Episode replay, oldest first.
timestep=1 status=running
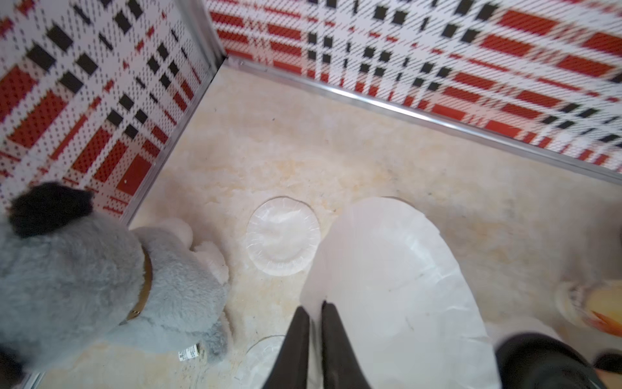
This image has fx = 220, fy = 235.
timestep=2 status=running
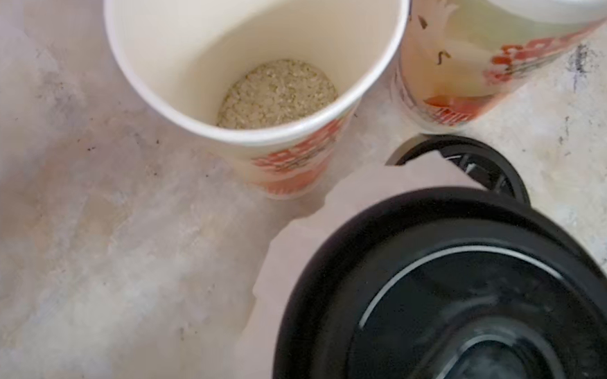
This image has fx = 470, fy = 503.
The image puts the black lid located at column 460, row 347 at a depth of 98 millimetres.
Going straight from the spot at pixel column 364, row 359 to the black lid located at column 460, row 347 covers 20 millimetres.
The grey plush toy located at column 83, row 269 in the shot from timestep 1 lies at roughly 159 millimetres from the camera.
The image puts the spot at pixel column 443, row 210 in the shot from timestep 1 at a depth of 386 millimetres.
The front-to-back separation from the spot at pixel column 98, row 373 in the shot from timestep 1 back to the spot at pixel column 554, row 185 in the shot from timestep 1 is 119 millimetres.
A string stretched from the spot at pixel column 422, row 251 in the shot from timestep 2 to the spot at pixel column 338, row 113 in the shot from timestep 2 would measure 46 millimetres.
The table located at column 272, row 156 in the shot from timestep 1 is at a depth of 405 millimetres.
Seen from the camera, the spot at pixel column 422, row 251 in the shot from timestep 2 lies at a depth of 101 millimetres.
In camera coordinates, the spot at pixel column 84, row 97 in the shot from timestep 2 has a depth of 309 millimetres.
